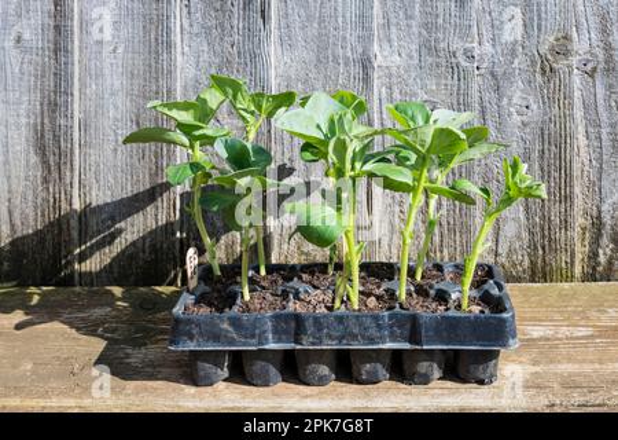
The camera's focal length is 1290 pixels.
What's the depth of the green leaf at <157, 136> in this frame?
About 95.5 cm from the camera.
What's the depth of the surface at <595, 216> in this frame?
About 116.3 cm from the camera.
What's the depth of the black plastic seed tray at <350, 334> in this frame?
About 92.5 cm from the camera.
What's the depth of the surface at <118, 19> in this frame?
About 113.5 cm from the camera.
What's the depth of the surface at <109, 211> in this frame?
About 116.3 cm from the camera.
What's the depth of the surface at <113, 96> in this frame?
About 114.3 cm from the camera.
